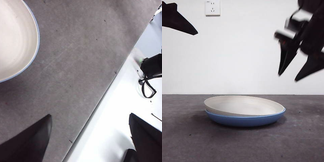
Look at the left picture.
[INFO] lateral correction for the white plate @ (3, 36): Left
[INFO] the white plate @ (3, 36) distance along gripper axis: 18 cm
